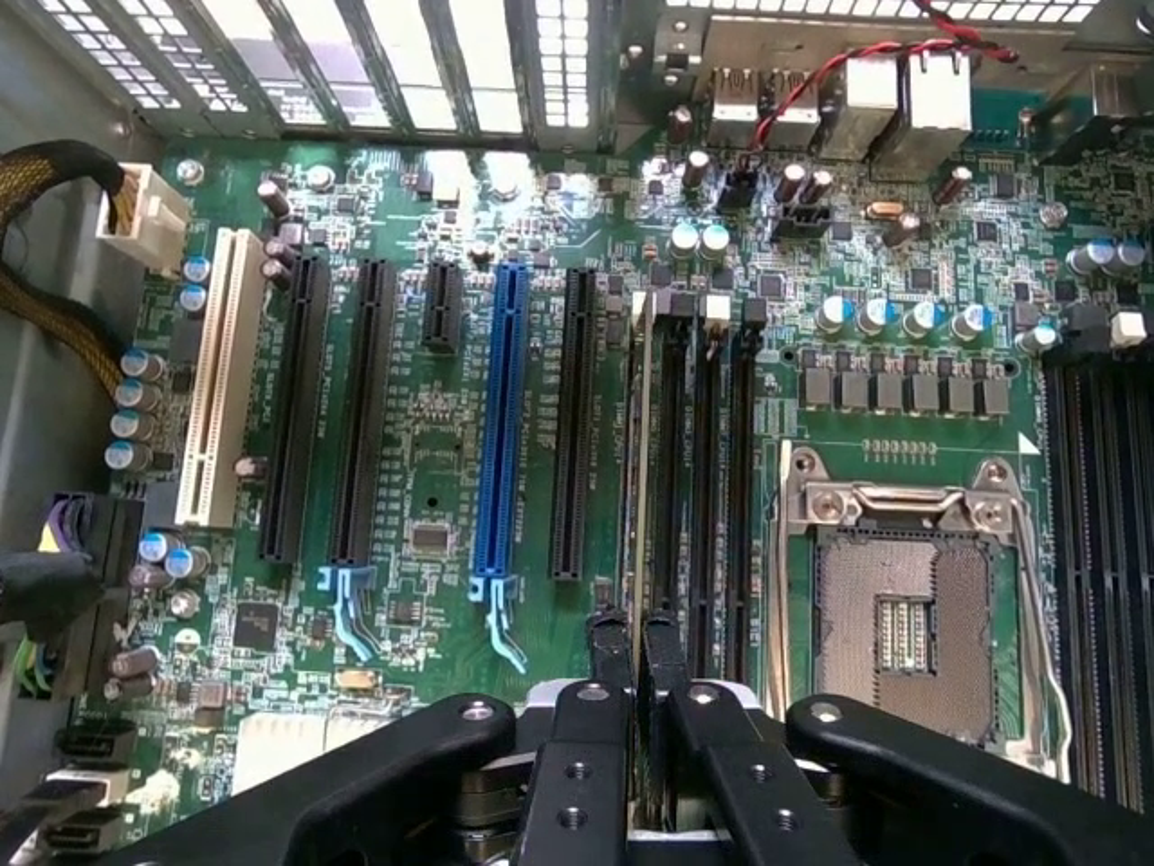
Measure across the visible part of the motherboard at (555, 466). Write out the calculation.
Physical size: about 27.2 cm
Edge pixels: (114, 492), (1050, 438)
Size in the image = sqrt((1050 - 114)^2 + (492 - 438)^2) = 938 px
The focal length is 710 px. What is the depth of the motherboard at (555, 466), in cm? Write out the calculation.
Distance from the camera = focal length * physical size / size in the image = 710 * 27.2 / 938 = 20.6 cm
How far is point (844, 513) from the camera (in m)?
0.20
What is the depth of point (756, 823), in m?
0.07
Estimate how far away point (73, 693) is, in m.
0.18
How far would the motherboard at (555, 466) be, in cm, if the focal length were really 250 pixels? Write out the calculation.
Distance from the camera = focal length * physical size / size in the image = 250 * 27.2 / 938 = 7.2 cm
